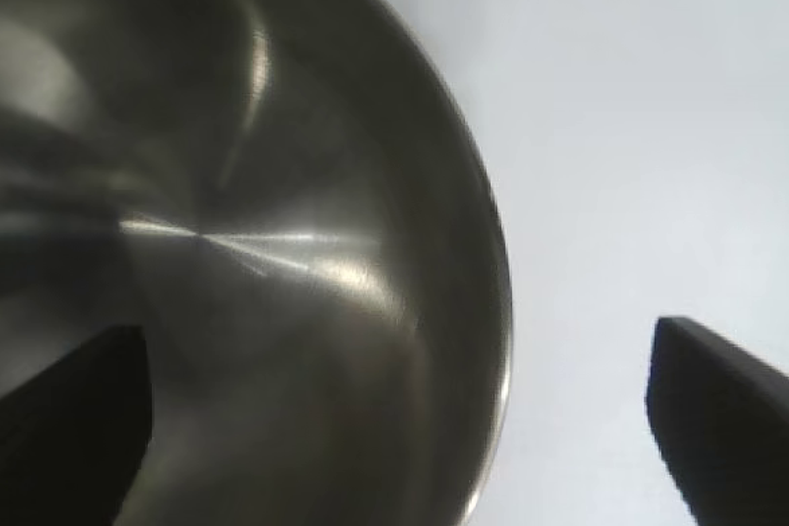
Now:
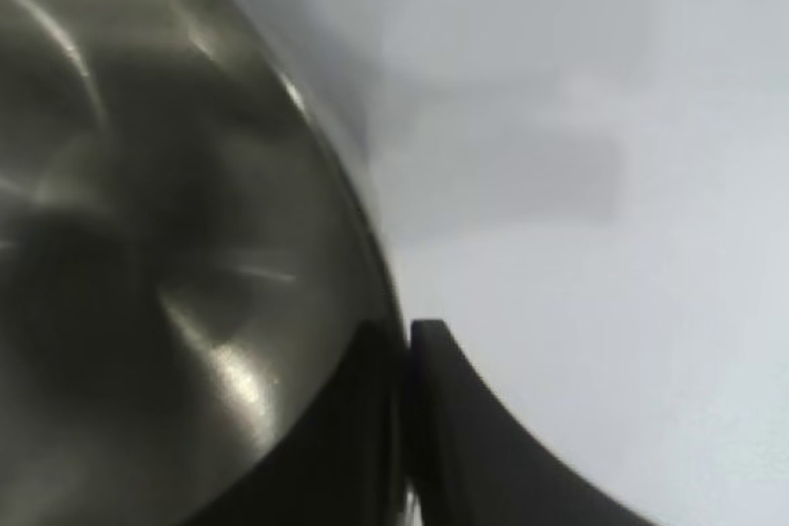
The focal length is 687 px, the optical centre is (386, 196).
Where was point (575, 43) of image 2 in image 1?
[459, 44]
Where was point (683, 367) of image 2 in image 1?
[531, 298]
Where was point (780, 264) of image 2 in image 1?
[601, 218]
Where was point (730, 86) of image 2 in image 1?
[568, 84]
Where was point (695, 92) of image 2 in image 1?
[543, 86]
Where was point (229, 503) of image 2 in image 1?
on the gripper
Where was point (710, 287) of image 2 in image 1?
[551, 235]
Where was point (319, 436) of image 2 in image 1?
on the gripper
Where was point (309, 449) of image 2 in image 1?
on the gripper
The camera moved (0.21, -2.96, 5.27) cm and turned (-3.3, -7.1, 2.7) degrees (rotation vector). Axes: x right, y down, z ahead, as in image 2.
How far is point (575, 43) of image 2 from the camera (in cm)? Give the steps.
Match in image 1: (459, 44)
Lens distortion: small
With the camera's turn undone = (459, 44) rotated by (3.3, 7.1, -2.7) degrees = (540, -7)
Parallax in y = -7 - 43 = -50 px
Pixels from centre = -7 - 196 = -203 px
Depth = (focal length · move down - pixels from centre · move ahead) / parallax = (687 · (-2.96) - (-203) · 5.27) / (-50) = (-2033.52 - (-1069.81)) / (-50) = -963.71 / (-50) = 19.3 cm
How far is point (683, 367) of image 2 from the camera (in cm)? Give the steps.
Match in image 1: (531, 298)
Lens distortion: small
With the camera's turn undone = (531, 298) rotated by (3.3, 7.1, -2.7) degrees = (625, 252)
Parallax in y = 252 - 367 = -115 px
Pixels from centre = 252 - 196 = 56 px
Depth = (focal length · move down - pixels from centre · move ahead) / parallax = (687 · (-2.96) - 56 · 5.27) / (-115) = (-2033.52 - 295.12) / (-115) = -2328.64 / (-115) = 20.2 cm
